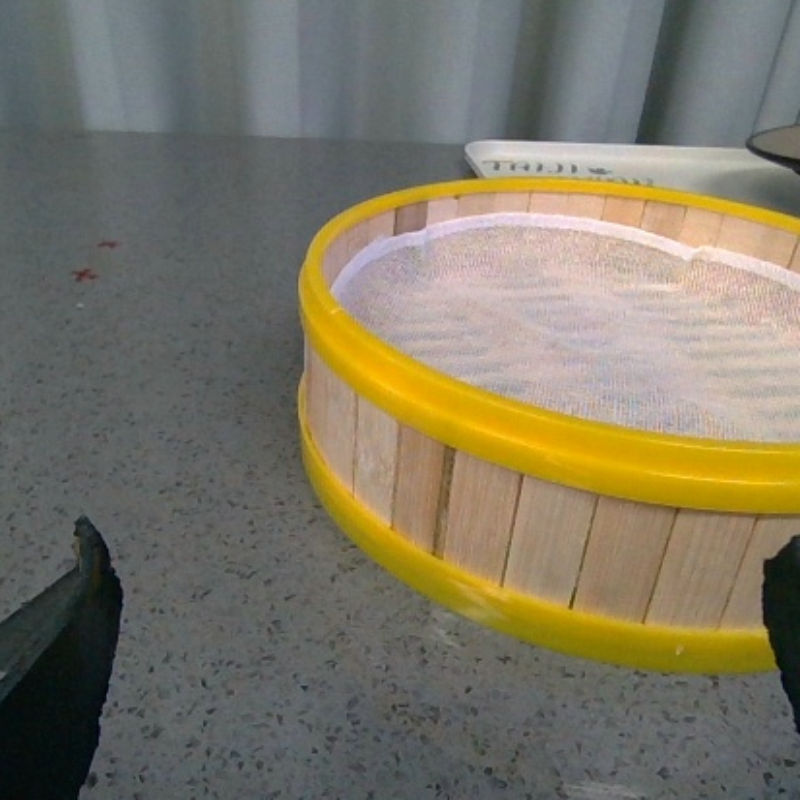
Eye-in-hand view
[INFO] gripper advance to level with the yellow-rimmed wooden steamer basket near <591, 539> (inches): 2.6
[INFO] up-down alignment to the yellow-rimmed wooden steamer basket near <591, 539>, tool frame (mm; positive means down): 45
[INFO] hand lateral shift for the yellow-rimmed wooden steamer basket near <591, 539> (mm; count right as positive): 44
